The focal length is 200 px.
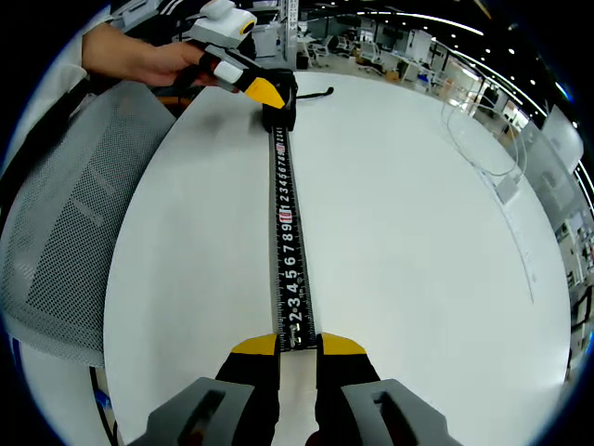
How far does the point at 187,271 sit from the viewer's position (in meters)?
0.142

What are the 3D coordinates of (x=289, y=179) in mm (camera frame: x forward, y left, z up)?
(191, 10, 56)

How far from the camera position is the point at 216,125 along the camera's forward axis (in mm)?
265

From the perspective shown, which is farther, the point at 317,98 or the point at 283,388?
the point at 317,98

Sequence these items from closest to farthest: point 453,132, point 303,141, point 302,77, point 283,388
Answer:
point 283,388 → point 303,141 → point 453,132 → point 302,77

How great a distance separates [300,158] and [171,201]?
0.505ft

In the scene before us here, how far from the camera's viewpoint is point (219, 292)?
0.449 ft

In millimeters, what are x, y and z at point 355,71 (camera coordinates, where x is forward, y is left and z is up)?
(2732, -1094, 3230)

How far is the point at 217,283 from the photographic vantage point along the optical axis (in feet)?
0.459

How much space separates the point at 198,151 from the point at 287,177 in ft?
0.467

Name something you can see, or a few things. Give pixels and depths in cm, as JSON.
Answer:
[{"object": "thin printed blade", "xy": [290, 241], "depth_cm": 15.5}]

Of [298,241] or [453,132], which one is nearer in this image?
[298,241]

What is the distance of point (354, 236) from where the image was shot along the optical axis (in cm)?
16.5

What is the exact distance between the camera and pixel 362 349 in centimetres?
8.2

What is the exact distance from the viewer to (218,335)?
0.121 metres

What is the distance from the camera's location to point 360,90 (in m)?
0.367

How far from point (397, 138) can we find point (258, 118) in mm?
223

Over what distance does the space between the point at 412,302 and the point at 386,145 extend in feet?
0.689
